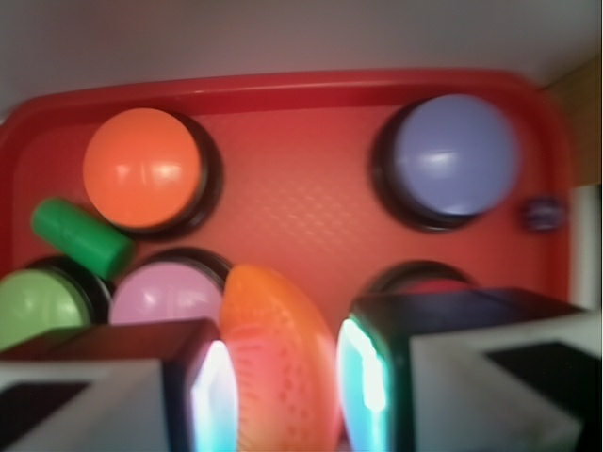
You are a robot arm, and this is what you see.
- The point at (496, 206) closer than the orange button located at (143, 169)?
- nope
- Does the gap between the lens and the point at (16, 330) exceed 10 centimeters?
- yep
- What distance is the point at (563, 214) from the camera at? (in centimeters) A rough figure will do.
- Roughly 19 centimeters from the viewpoint.
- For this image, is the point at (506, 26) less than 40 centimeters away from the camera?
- yep
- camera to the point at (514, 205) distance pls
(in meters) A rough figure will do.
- Maybe 0.21 meters.
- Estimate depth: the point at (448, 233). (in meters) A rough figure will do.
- 0.20 meters from the camera.
